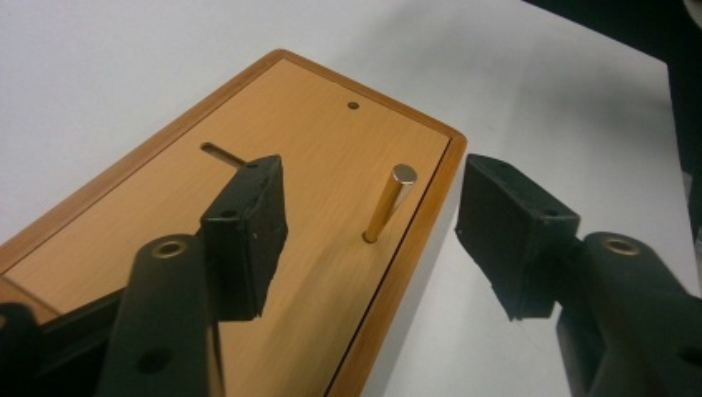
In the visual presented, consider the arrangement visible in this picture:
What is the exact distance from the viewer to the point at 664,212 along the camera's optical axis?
0.721 ft

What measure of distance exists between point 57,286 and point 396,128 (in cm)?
15.6

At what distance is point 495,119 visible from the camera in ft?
0.802

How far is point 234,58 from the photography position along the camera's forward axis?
0.747 feet

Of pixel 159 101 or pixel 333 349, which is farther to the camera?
pixel 159 101

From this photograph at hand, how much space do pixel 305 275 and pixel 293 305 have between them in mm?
12

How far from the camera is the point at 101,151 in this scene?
0.167 meters

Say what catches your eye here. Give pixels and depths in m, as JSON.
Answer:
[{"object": "brass peg", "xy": [389, 202], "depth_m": 0.123}]

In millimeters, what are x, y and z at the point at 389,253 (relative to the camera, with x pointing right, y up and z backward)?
(16, -23, -149)

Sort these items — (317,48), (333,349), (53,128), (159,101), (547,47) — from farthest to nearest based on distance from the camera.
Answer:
1. (547,47)
2. (317,48)
3. (159,101)
4. (53,128)
5. (333,349)

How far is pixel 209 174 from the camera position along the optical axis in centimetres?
14.9

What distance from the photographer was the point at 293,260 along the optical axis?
0.136 meters

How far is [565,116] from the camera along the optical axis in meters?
0.265

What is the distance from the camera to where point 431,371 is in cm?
13.6

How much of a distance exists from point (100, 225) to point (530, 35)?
0.375 meters

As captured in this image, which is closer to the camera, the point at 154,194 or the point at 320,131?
the point at 154,194

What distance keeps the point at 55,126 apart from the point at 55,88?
0.029 m

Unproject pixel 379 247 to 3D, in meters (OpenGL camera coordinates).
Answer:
(0.012, -0.020, -0.149)
